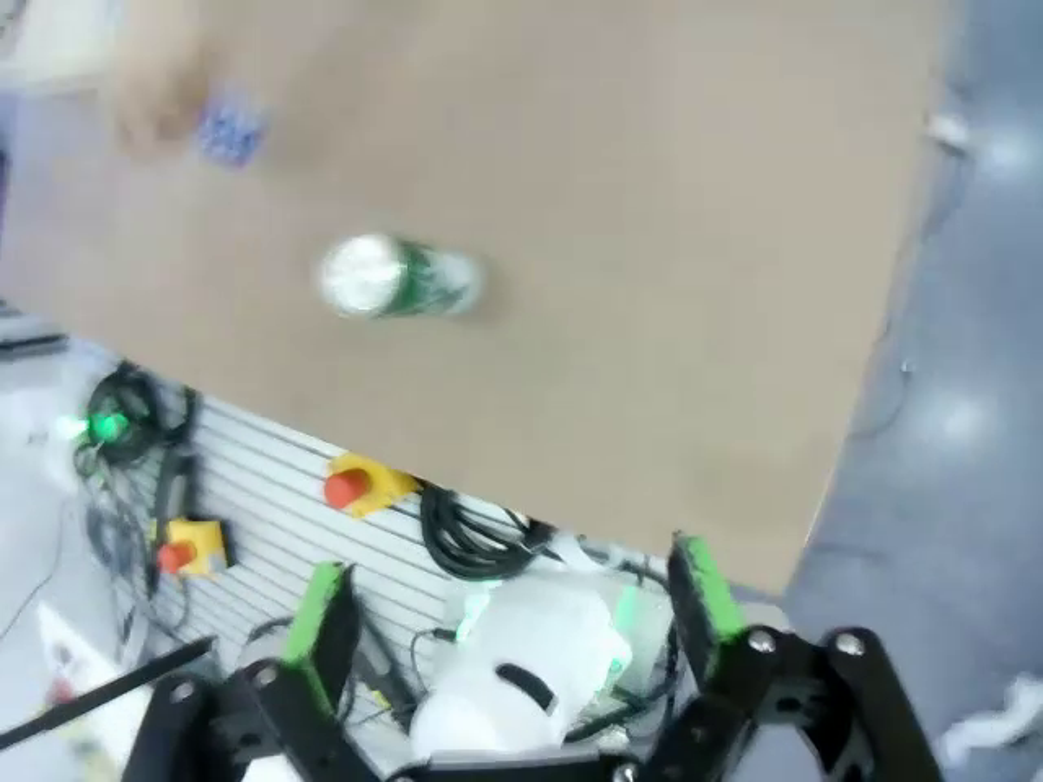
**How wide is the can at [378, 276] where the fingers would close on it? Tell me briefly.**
Side to side, the width of the can at [378, 276] is about 1.8 inches.

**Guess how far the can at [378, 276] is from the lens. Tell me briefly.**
The can at [378, 276] is at a depth of 13.0 inches.

